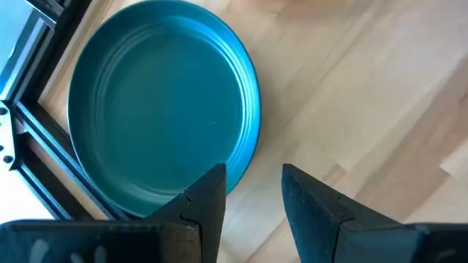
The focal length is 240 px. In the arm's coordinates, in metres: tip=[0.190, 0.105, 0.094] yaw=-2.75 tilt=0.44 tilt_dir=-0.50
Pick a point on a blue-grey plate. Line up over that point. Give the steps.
Blue-grey plate: pixel (164, 94)
Going straight down, the gripper lands at: (282, 153)
Gap right in the picture ≈ -0.114 m
Gap up in the picture ≈ 0.057 m
Picture right, in the arm's axes = (cos(yaw), sin(yaw)) = (cos(-2.75), sin(-2.75)) = (-0.924, -0.382)
Picture up, in the arm's axes = (-sin(yaw), cos(yaw)) = (0.382, -0.924)
Move = gap right × picture right + gap up × picture up = -0.114 × (-0.924, -0.382) + 0.057 × (0.382, -0.924) = (0.127, -0.009) m
Target = tip + move = (0.190, 0.105) + (0.127, -0.009) = (0.317, 0.096) m
Distance to move = √(0.127² + (-0.009)²) = 0.127 m
Lined up to begin with (within 0.02 m)? 0.127 ≥ 0.02, so no
